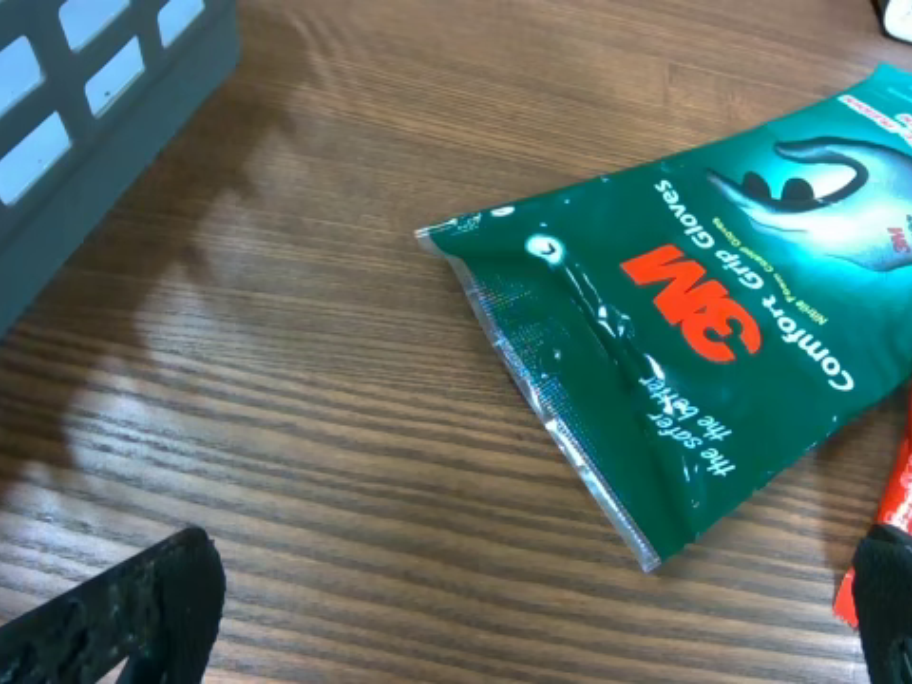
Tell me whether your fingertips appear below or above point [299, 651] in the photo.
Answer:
above
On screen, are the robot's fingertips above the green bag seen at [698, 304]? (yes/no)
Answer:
no
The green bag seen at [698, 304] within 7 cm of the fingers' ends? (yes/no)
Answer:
no
